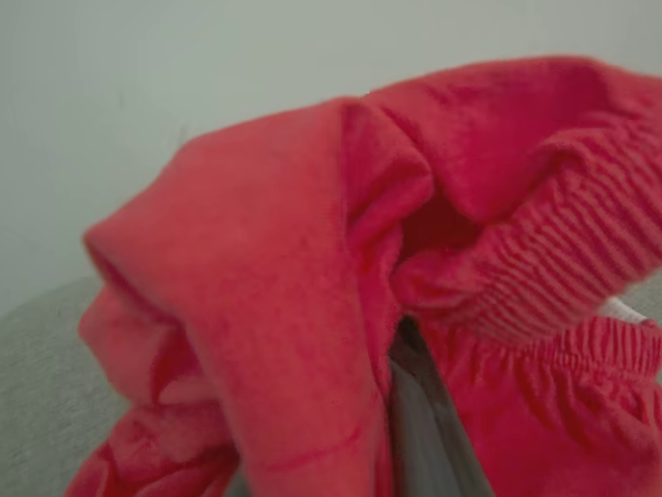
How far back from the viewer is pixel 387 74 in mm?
331

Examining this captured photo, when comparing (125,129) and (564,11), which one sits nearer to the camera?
(125,129)

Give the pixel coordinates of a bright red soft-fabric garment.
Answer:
(304, 263)

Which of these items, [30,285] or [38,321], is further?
[30,285]

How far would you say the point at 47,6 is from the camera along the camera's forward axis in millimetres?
236

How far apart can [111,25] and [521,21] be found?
0.321 meters

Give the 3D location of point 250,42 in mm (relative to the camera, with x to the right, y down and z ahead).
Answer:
(-55, -141, 284)

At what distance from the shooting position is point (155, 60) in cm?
27.1

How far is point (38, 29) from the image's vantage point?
0.241 metres

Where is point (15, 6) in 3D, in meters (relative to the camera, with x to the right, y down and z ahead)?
(-0.174, -0.133, 0.231)

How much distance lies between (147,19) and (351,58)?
5.52 inches

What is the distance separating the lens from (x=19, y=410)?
0.146 meters

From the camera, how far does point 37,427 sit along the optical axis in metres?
0.138

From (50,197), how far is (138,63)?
11.5cm

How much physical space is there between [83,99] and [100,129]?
0.021m

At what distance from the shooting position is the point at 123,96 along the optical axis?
0.277m

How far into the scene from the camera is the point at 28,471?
12.5cm

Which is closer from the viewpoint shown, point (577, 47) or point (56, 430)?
point (56, 430)
